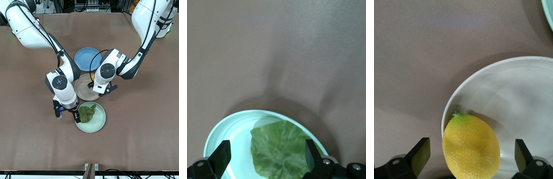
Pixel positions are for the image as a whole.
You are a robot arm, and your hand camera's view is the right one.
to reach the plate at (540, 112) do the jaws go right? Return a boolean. True
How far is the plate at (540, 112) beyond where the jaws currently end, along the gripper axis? 1.0 inches
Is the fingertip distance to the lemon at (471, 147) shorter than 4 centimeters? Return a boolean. True
